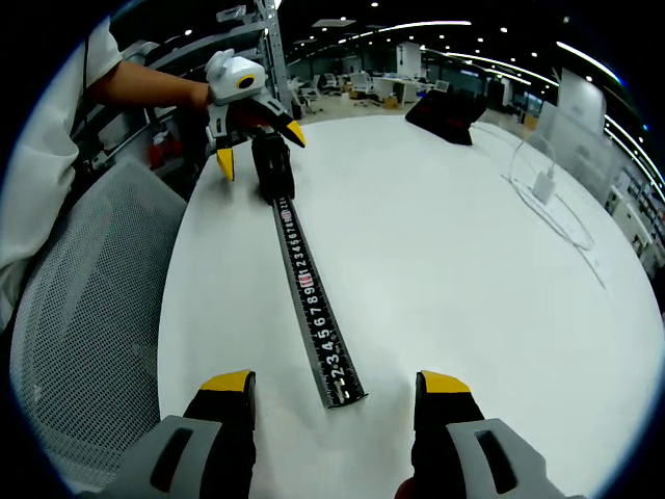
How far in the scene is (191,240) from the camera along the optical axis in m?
0.239

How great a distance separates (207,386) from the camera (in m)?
0.077

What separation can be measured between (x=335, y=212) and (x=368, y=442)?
0.222m

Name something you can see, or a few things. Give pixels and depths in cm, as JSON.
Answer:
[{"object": "black tape measure case", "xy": [275, 165], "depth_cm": 24.1}]

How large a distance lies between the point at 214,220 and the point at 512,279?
1.186ft

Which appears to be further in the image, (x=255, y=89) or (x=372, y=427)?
(x=255, y=89)

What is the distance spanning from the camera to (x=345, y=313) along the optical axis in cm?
16.9

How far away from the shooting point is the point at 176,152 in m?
0.828

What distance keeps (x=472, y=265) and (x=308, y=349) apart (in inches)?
6.68

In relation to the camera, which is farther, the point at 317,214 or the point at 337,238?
the point at 317,214

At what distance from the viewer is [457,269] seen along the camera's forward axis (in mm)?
185

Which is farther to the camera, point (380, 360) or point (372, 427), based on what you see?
point (380, 360)

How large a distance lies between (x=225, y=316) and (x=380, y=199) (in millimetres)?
213

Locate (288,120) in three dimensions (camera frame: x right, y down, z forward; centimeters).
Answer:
(-7.3, -22.1, 28.1)

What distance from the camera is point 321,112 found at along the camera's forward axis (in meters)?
2.941

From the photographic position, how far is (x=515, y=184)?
286 mm

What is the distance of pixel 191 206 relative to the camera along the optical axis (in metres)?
0.299

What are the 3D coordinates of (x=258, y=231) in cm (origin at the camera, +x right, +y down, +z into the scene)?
(-8.7, -3.7, 23.5)
